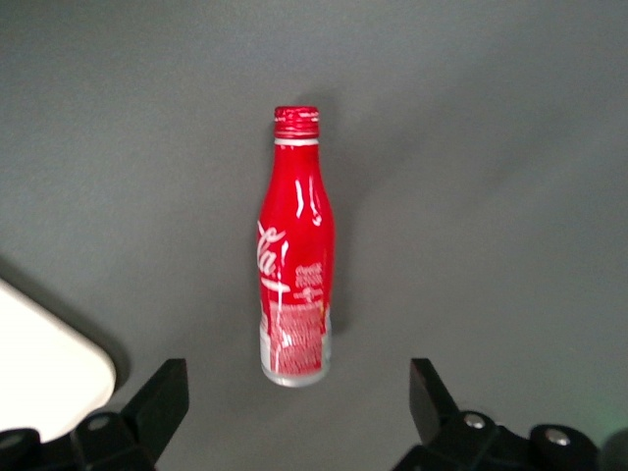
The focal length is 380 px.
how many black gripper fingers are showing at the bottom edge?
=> Two fingers
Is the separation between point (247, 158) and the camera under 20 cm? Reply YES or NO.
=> NO
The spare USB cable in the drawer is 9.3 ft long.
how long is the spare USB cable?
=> The spare USB cable is 9.3 ft long.
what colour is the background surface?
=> The surface is grey.
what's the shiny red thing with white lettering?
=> It's a Coca-Cola bottle.
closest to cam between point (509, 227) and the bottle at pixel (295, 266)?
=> the bottle at pixel (295, 266)
